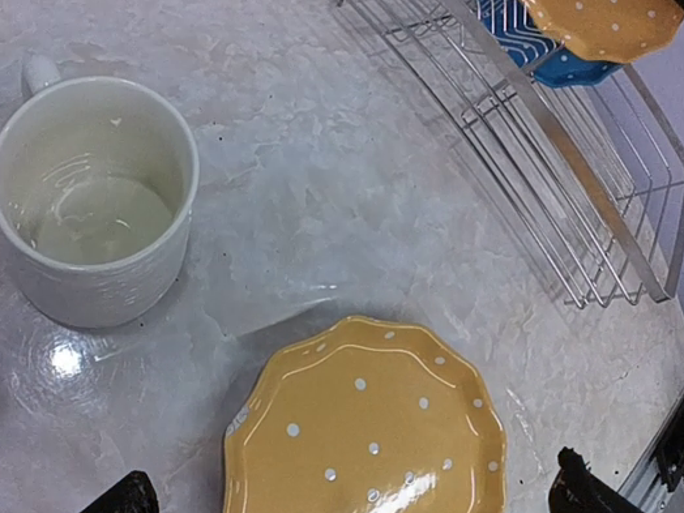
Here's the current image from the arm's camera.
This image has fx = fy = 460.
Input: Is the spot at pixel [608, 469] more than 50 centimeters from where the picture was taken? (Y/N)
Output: N
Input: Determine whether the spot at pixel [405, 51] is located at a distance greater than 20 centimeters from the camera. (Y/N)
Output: Y
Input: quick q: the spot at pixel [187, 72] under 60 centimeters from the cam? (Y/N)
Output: Y
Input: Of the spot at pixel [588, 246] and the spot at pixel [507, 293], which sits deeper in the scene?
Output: the spot at pixel [588, 246]
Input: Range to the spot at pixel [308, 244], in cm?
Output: 29.5 centimeters
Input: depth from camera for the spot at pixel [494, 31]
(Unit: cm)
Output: 47.6 centimeters
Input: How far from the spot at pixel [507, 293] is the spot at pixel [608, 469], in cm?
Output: 21.7 centimeters
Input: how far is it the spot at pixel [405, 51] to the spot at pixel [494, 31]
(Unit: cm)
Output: 14.6 centimeters
